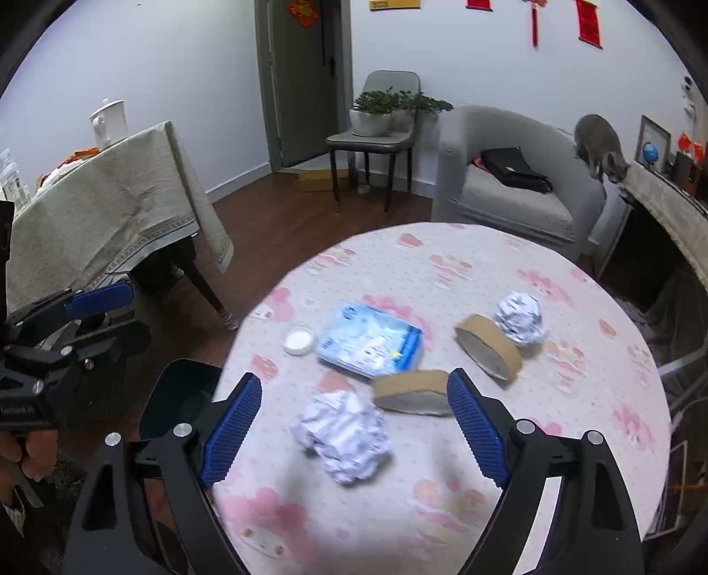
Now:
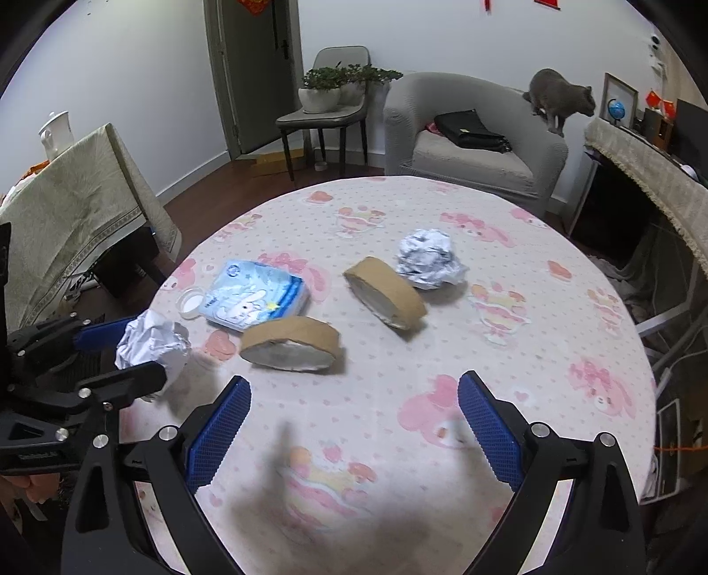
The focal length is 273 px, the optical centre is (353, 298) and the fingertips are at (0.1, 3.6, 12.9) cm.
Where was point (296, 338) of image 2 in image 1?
[436, 389]
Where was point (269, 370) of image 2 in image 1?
[394, 414]
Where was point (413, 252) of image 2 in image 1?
[514, 314]
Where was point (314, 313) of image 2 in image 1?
[428, 361]
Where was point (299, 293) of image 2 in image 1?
[419, 343]
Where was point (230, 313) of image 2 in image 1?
[354, 358]
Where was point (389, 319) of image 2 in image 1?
[492, 371]
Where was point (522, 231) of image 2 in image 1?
[579, 290]
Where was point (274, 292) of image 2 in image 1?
[393, 339]
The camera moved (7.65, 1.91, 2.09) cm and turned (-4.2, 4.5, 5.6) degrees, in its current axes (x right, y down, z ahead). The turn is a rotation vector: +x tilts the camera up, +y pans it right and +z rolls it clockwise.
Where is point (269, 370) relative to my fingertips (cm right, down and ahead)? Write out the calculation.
In image 1: (394, 414)
Lens distortion: too large to triangulate
Depth ~ 16.8 cm
Right of the camera ~ -5.5 cm
Down from the camera ~ 4.8 cm
Offset = (right, down, depth) - fingertips = (-5.5, 4.8, 16.8) - (0.1, 3.6, 12.9) = (-5.6, 1.2, 3.9) cm
Between the fingers? no
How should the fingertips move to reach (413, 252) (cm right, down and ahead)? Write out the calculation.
In image 1: (514, 314)
Lens distortion: too large to triangulate
Depth ~ 18.8 cm
Right of the camera ~ 4.3 cm
Down from the camera ~ -3.3 cm
Offset = (right, down, depth) - fingertips = (4.3, -3.3, 18.8) - (0.1, 3.6, 12.9) = (4.2, -6.9, 5.9) cm
Between the fingers? no
